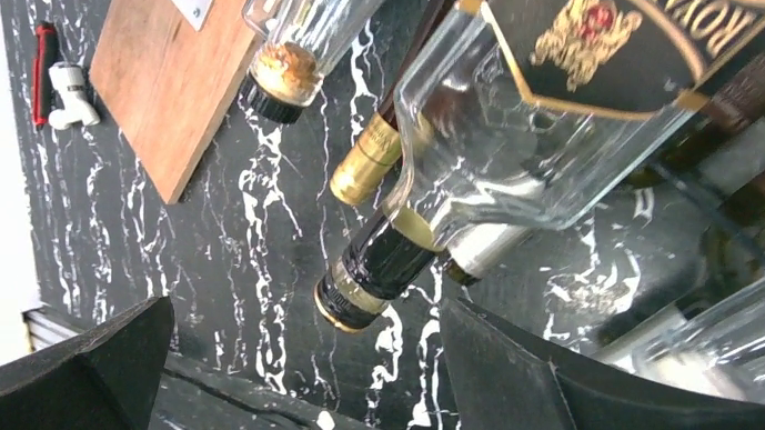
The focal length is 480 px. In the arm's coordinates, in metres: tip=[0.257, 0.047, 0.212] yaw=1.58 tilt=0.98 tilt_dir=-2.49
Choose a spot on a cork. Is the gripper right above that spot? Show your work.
Cork: at (284, 76)
Where the gripper would land: (382, 279)
Offset right in the image ≈ -0.042 m
Offset up in the image ≈ 0.078 m
Image right, in the arm's axes = (cos(yaw), sin(yaw)) = (cos(1.58), sin(1.58)) = (-0.009, 1.000)
Image up, in the arm's axes = (-sin(yaw), cos(yaw)) = (-1.000, -0.009)
Move = offset right × image right + offset up × image up = -0.042 × (-0.009, 1.000) + 0.078 × (-1.000, -0.009) = (-0.078, -0.043) m
New position = tip + move = (0.257, 0.047) + (-0.078, -0.043) = (0.179, 0.004) m
Distance to move = √((-0.078)² + (-0.043)²) = 0.089 m
Lined up (within 0.02 m)? 0.089 ≥ 0.02, so no
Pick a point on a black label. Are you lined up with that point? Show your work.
Black label: at (551, 93)
Where the gripper would land: (382, 279)
Offset right in the image ≈ 0.060 m
Offset up in the image ≈ 0.060 m
Image right, in the arm's axes = (cos(yaw), sin(yaw)) = (cos(1.58), sin(1.58)) = (-0.009, 1.000)
Image up, in the arm's axes = (-sin(yaw), cos(yaw)) = (-1.000, -0.009)
Move = offset right × image right + offset up × image up = 0.060 × (-0.009, 1.000) + 0.060 × (-1.000, -0.009) = (-0.061, 0.059) m
New position = tip + move = (0.257, 0.047) + (-0.061, 0.059) = (0.196, 0.106) m
Distance to move = √((-0.061)² + 0.059²) = 0.085 m
Lined up (within 0.02 m)? 0.085 ≥ 0.02, so no
